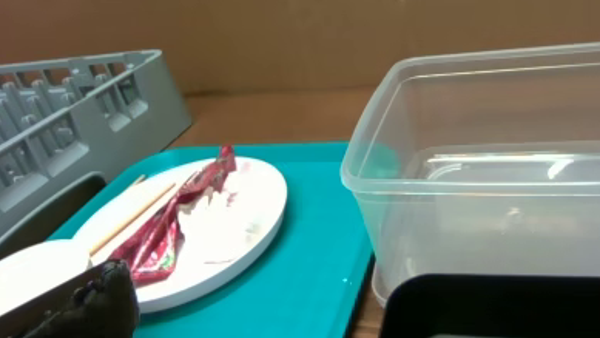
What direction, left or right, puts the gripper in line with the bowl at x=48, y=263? left
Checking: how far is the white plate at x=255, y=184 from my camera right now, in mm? 466 mm
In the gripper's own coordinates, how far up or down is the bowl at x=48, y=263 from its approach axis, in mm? down 134 mm
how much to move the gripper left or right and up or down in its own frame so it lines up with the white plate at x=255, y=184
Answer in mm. left 111 mm / down 190 mm
